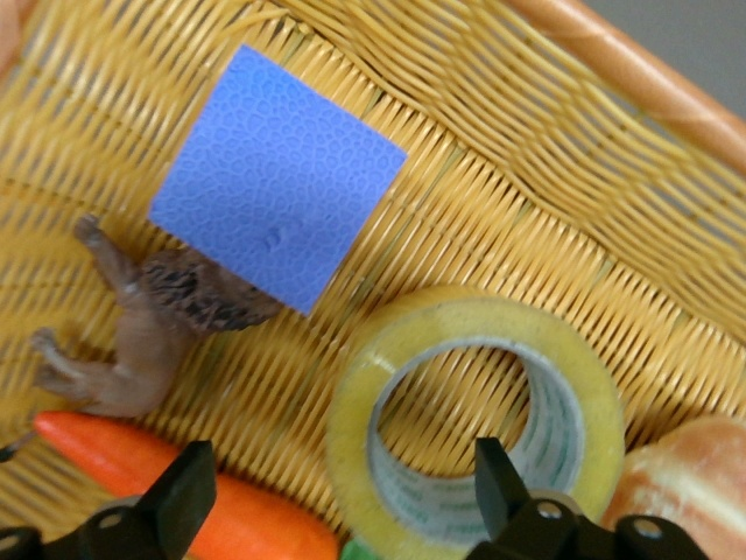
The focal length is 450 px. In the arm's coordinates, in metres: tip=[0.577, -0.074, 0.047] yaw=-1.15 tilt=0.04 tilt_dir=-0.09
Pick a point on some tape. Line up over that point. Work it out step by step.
Tape: at (350, 433)
Where the gripper would land: (345, 446)
Offset right in the image: about 0.001 m
Offset up in the image: about 0.005 m
Image right, in the arm's axes = (cos(yaw), sin(yaw)) = (cos(-1.15), sin(-1.15)) = (0.408, -0.913)
Image up, in the arm's axes = (-sin(yaw), cos(yaw)) = (0.913, 0.408)
Move = offset right * image right + offset up * image up = 0.001 * (0.408, -0.913) + 0.005 * (0.913, 0.408) = (0.005, 0.001) m
Target = tip + move = (0.577, -0.074) + (0.005, 0.001) = (0.582, -0.073) m
Length of the move = sqrt(0.005^2 + 0.001^2) = 0.005 m
Lined up before moving (within 0.02 m)? 0.005 < 0.02, so yes
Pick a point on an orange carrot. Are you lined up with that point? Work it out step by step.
Orange carrot: at (259, 524)
Where the gripper would land: (345, 446)
Offset right in the image: about -0.038 m
Offset up in the image: about -0.043 m
Image right, in the arm's axes = (cos(yaw), sin(yaw)) = (cos(-1.15), sin(-1.15)) = (0.408, -0.913)
Image up, in the arm's axes = (-sin(yaw), cos(yaw)) = (0.913, 0.408)
Move = offset right * image right + offset up * image up = -0.038 * (0.408, -0.913) + (-0.043) * (0.913, 0.408) = (-0.055, 0.017) m
Target = tip + move = (0.577, -0.074) + (-0.055, 0.017) = (0.522, -0.057) m
Length of the move = sqrt((-0.055)^2 + 0.017^2) = 0.058 m
Lined up (within 0.02 m)? 0.058 >= 0.02, so no
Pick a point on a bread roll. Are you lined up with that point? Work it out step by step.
Bread roll: at (687, 478)
Where the gripper would land: (345, 446)
Offset right in the image: about 0.137 m
Offset up in the image: about -0.023 m
Image right, in the arm's axes = (cos(yaw), sin(yaw)) = (cos(-1.15), sin(-1.15)) = (0.408, -0.913)
Image up, in the arm's axes = (-sin(yaw), cos(yaw)) = (0.913, 0.408)
Move = offset right * image right + offset up * image up = 0.137 * (0.408, -0.913) + (-0.023) * (0.913, 0.408) = (0.035, -0.134) m
Target = tip + move = (0.577, -0.074) + (0.035, -0.134) = (0.612, -0.208) m
Length of the move = sqrt(0.035^2 + (-0.134)^2) = 0.138 m
Lined up (within 0.02 m)? 0.138 >= 0.02, so no
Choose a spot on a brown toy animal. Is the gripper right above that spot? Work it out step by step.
Brown toy animal: at (140, 338)
Where the gripper would land: (345, 446)
Offset right in the image: about -0.080 m
Offset up in the image: about 0.037 m
Image right, in the arm's axes = (cos(yaw), sin(yaw)) = (cos(-1.15), sin(-1.15)) = (0.408, -0.913)
Image up, in the arm's axes = (-sin(yaw), cos(yaw)) = (0.913, 0.408)
Move = offset right * image right + offset up * image up = -0.080 * (0.408, -0.913) + 0.037 * (0.913, 0.408) = (0.001, 0.088) m
Target = tip + move = (0.577, -0.074) + (0.001, 0.088) = (0.578, 0.014) m
Length of the move = sqrt(0.001^2 + 0.088^2) = 0.088 m
Lined up (within 0.02 m)? 0.088 >= 0.02, so no
